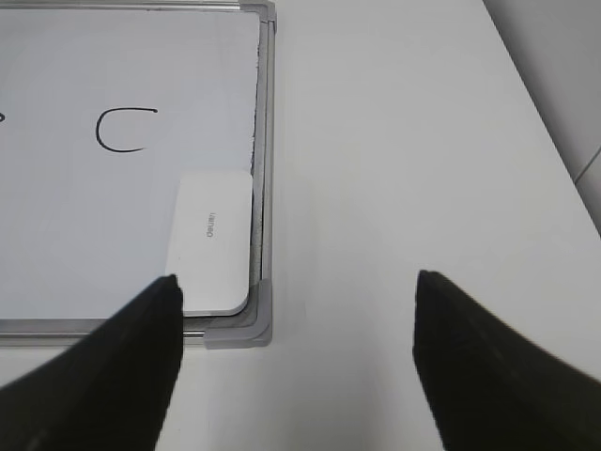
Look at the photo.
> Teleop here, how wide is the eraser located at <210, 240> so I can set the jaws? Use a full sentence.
The eraser located at <210, 240> measures 6.0cm across.
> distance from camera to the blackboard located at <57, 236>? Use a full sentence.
Looking through the camera, the blackboard located at <57, 236> is about 38.1cm away.
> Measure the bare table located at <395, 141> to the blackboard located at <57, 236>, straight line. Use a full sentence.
The segment joining the bare table located at <395, 141> and the blackboard located at <57, 236> has a length of 32.2cm.
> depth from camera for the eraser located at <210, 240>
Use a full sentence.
The z-distance from the camera to the eraser located at <210, 240> is 36.1cm.
